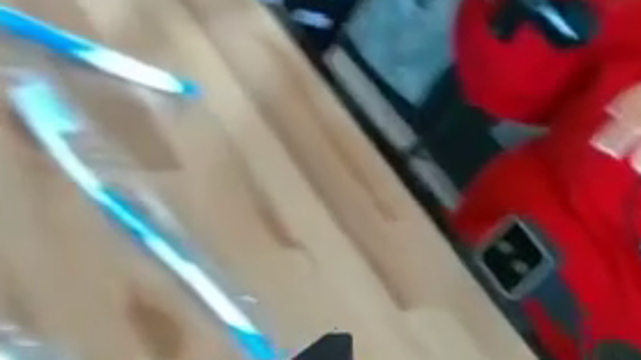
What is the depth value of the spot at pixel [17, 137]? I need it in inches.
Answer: 15.4
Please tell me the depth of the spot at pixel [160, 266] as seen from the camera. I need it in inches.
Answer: 14.7
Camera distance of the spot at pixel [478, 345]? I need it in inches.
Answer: 18.1
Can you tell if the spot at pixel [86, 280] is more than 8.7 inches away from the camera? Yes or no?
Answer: yes
